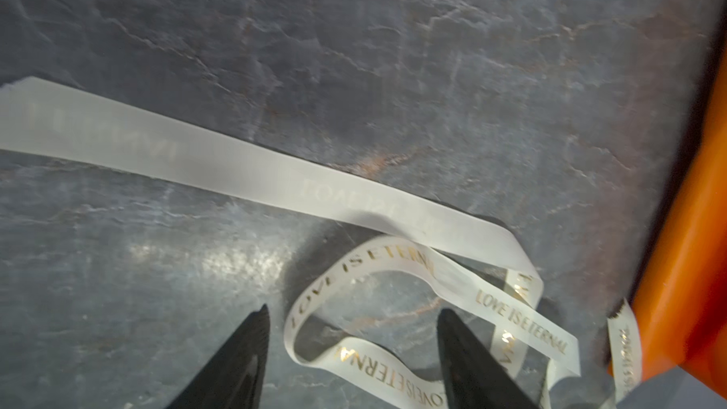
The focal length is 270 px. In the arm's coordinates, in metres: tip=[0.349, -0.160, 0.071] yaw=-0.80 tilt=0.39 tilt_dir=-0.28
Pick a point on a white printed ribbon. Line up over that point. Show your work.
White printed ribbon: at (36, 116)
Spot straight below the gripper: (306, 242)
Gap right in the picture ≈ -0.097 m
Gap up in the picture ≈ 0.066 m
Picture right, in the arm's axes = (cos(yaw), sin(yaw)) = (cos(-0.80), sin(-0.80)) = (0.697, -0.717)
Picture up, in the arm's axes = (-sin(yaw), cos(yaw)) = (0.717, 0.697)
Move = gap right × picture right + gap up × picture up = -0.097 × (0.697, -0.717) + 0.066 × (0.717, 0.697) = (-0.020, 0.116) m
Target = tip + move = (0.349, -0.160) + (-0.020, 0.116) = (0.329, -0.044) m
Distance to move = √((-0.020)² + 0.116²) = 0.118 m
Lined up to begin with (within 0.02 m)? 0.118 ≥ 0.02, so no
